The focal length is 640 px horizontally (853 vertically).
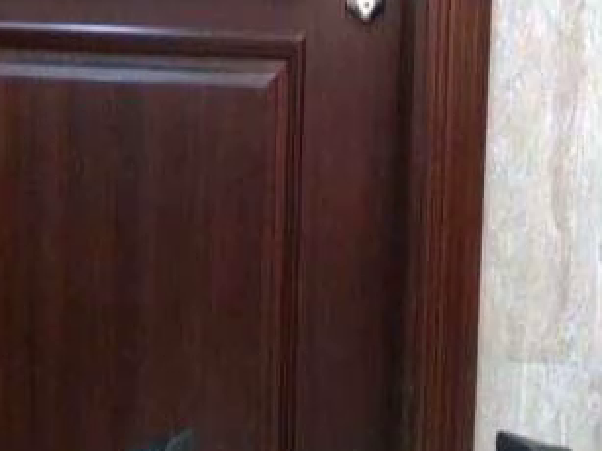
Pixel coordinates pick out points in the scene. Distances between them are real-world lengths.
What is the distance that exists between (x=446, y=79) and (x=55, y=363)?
52.7 centimetres

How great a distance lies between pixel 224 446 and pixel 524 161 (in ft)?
1.425

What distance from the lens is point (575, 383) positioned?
67.1cm

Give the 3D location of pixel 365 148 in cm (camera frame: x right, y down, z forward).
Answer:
(8.0, -7.1, 76.6)

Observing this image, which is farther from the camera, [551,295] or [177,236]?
[177,236]

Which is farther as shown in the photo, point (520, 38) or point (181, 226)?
point (181, 226)

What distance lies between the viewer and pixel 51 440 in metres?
0.797

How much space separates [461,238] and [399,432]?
0.175 m

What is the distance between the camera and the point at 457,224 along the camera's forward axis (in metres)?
0.649

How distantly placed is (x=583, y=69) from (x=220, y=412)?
50.8cm

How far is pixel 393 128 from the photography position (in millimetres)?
764

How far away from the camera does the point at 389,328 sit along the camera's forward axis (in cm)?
77.4

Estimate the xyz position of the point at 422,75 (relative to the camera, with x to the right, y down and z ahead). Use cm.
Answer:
(12.9, -11.8, 66.5)

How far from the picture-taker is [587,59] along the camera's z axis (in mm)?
659

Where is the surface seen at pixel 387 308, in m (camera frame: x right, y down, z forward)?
(0.107, 0.075, 0.774)

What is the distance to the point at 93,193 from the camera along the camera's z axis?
77.8cm

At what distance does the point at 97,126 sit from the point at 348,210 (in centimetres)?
31.0

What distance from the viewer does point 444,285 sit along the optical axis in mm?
652

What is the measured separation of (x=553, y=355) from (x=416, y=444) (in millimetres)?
162

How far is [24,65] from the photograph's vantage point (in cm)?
77.0

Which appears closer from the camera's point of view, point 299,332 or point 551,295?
point 551,295
